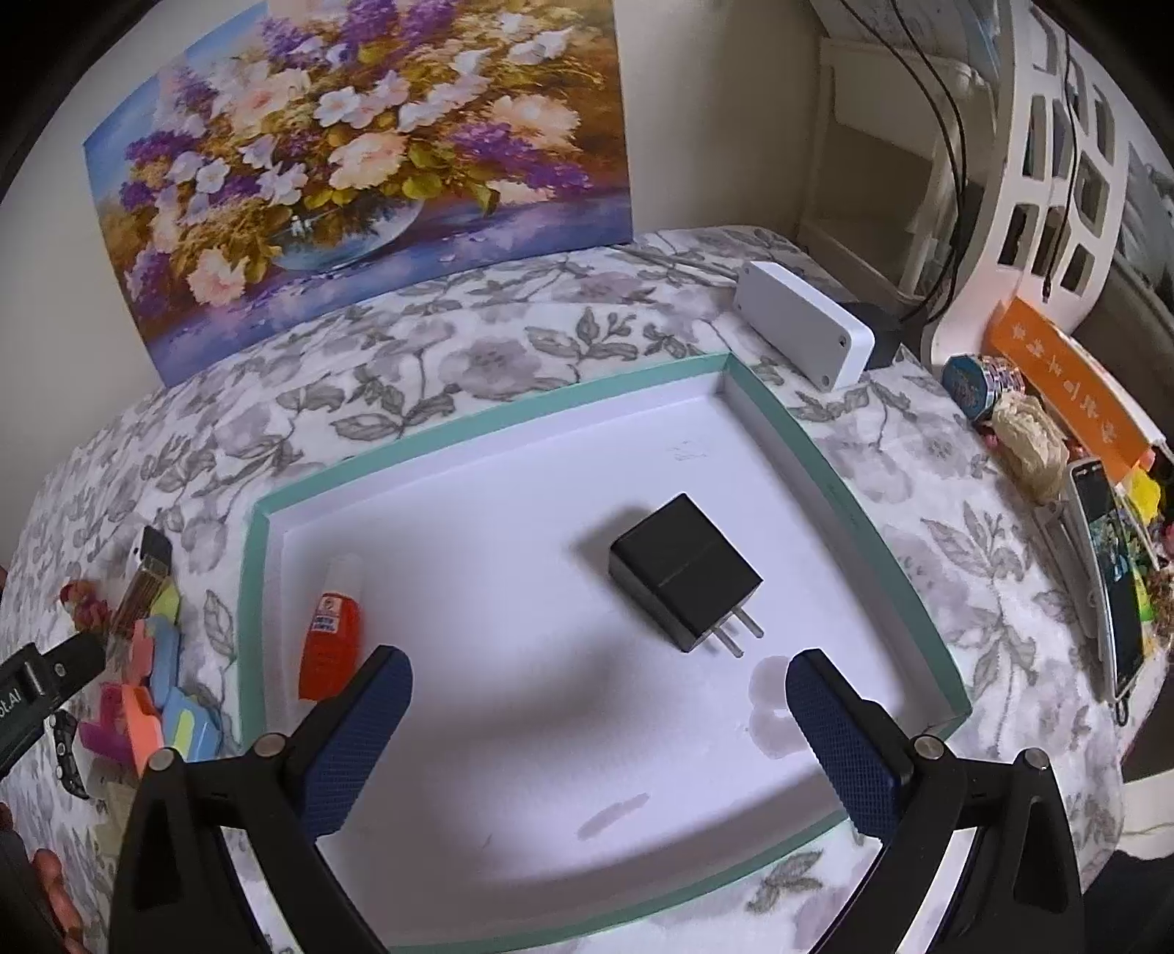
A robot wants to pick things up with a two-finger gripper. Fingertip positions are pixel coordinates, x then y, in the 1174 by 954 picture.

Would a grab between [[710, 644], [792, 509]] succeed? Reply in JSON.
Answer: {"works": false, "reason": "finger_hits_object"}

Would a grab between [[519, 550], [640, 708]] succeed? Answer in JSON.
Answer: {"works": false, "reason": "misses"}

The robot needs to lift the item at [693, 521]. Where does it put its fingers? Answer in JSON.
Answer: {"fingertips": [[629, 662], [729, 519]]}

